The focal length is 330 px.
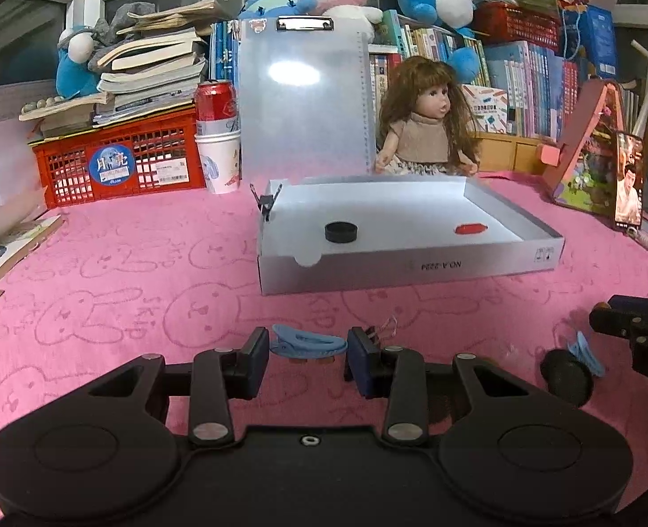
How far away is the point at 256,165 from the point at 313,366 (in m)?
0.401

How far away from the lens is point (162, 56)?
428 millimetres

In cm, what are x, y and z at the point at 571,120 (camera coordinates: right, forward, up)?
(48.1, 46.3, 26.9)

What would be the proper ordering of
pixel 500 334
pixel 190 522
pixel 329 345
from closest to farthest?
pixel 190 522
pixel 329 345
pixel 500 334

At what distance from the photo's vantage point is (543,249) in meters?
0.273

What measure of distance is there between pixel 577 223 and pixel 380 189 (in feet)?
1.083

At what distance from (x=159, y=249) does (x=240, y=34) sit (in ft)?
1.314

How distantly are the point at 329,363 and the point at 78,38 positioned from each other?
69.1 cm

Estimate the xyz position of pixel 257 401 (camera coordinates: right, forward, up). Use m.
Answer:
(-0.036, 0.172, -0.077)

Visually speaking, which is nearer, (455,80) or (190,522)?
(190,522)

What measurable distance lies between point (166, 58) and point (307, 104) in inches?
10.19

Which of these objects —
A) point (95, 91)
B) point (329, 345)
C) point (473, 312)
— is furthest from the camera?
point (95, 91)

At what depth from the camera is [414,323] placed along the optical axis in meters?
0.230

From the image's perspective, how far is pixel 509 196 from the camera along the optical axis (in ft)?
1.676

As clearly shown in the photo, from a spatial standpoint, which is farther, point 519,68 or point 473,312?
point 519,68

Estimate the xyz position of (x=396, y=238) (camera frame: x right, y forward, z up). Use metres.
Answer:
(0.078, 0.348, 0.026)

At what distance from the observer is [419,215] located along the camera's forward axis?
15.92 inches

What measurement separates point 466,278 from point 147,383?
26.6 cm

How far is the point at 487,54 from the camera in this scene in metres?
0.590

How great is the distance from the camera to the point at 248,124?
50.4 cm

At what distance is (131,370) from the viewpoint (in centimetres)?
8.0

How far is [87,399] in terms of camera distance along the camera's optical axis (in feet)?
0.194

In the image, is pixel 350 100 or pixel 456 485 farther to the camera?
pixel 350 100
